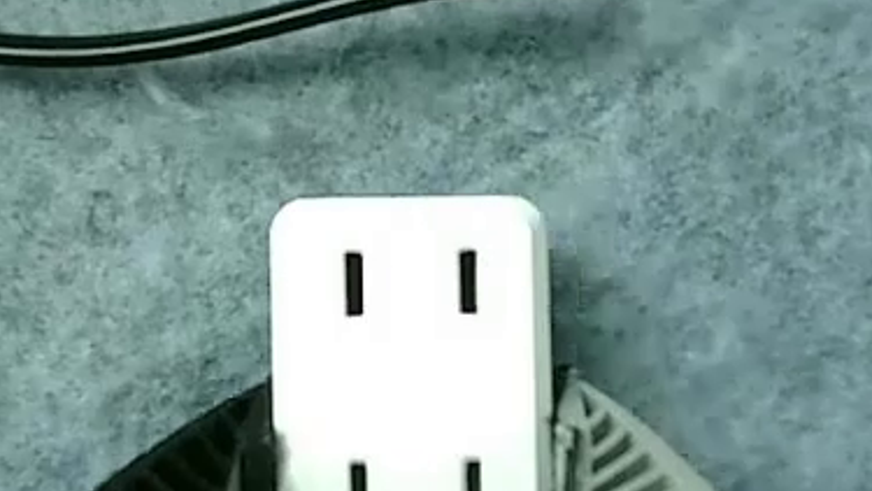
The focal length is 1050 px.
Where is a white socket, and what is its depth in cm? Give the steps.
Position in the image: (408, 324)
Edges: (277, 452), (552, 452)
Size in pixels = 552 - 277 = 275 px
Physical size ≈ 3.0 cm
Depth = focal length * physical size / size in pixels = 1050 * 3.0 / 275 = 11.5 cm
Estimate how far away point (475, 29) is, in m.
0.138
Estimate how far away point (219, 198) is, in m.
0.140
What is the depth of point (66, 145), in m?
0.143
